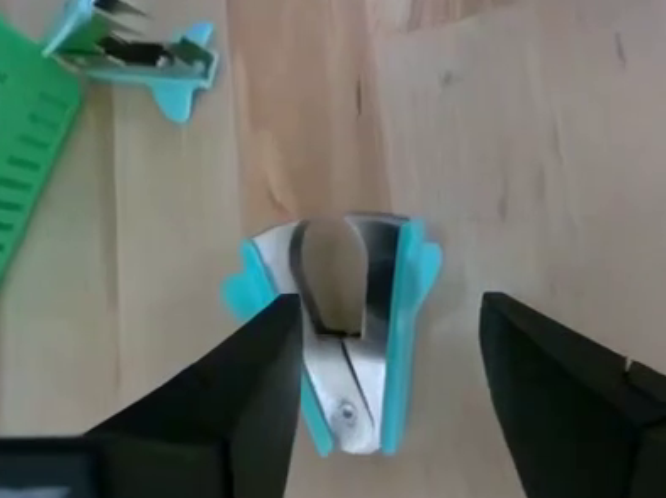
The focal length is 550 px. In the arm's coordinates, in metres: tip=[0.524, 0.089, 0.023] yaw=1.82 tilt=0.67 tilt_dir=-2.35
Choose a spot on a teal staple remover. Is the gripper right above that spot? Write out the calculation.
Teal staple remover: pixel (347, 331)
Spot straight below the gripper: (437, 328)
Gap right in the picture: about -0.018 m
Gap up in the picture: about -0.002 m
Picture right, in the arm's axes = (cos(yaw), sin(yaw)) = (cos(1.82), sin(1.82)) = (-0.247, 0.969)
Picture up, in the arm's axes = (-sin(yaw), cos(yaw)) = (-0.969, -0.247)
Move = gap right * picture right + gap up * picture up = -0.018 * (-0.247, 0.969) + (-0.002) * (-0.969, -0.247) = (0.006, -0.017) m
Target = tip + move = (0.524, 0.089) + (0.006, -0.017) = (0.530, 0.072) m
Length of the move = sqrt(0.006^2 + (-0.017)^2) = 0.018 m
Lined up (within 0.02 m)? 0.018 < 0.02, so yes
